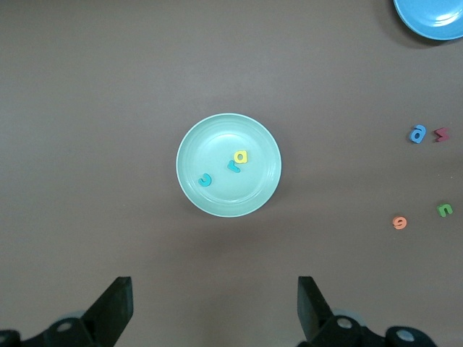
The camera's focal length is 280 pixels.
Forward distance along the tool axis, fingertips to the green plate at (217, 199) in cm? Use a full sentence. The approach-axis offset between the TCP and the green plate is 38.8 cm.
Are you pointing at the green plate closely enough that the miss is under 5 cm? yes
